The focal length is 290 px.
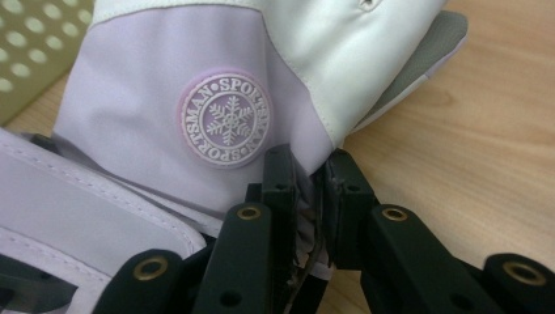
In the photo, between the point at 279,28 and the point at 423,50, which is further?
the point at 423,50

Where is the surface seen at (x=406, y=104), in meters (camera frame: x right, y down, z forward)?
(0.073, -0.030, 0.161)

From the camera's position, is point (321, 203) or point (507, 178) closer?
point (321, 203)

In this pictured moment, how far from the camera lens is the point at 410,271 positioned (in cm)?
5.1

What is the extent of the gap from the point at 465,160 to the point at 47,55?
28.2cm

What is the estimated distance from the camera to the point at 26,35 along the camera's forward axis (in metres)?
0.193

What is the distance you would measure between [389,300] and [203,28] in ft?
0.270

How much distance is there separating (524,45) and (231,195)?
19.0 cm

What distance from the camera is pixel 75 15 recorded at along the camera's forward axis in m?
0.209

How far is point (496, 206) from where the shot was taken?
0.426ft

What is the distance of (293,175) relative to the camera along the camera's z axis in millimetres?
82

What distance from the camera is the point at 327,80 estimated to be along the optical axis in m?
0.089

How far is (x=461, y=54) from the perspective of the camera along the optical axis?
0.169 metres

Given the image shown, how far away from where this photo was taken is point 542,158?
13.5cm

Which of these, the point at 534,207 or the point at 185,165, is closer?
the point at 185,165

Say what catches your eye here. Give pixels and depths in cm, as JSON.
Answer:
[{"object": "round snowflake badge", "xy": [225, 119], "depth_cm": 8.5}]

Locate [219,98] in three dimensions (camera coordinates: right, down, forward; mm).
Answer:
(-17, -17, 82)

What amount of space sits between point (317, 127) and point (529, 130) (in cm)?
12.3
